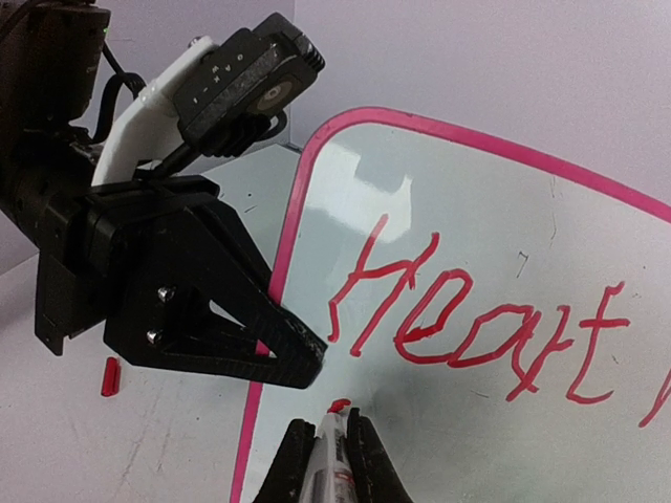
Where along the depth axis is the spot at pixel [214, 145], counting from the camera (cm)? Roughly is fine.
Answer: 12 cm
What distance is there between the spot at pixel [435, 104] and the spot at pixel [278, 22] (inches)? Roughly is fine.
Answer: 18 in
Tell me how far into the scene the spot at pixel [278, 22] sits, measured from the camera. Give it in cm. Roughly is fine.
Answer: 10 cm
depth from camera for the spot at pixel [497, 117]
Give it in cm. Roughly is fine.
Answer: 45 cm
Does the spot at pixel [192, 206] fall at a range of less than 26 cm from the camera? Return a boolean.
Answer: true
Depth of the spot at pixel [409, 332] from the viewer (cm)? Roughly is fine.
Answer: 12 cm
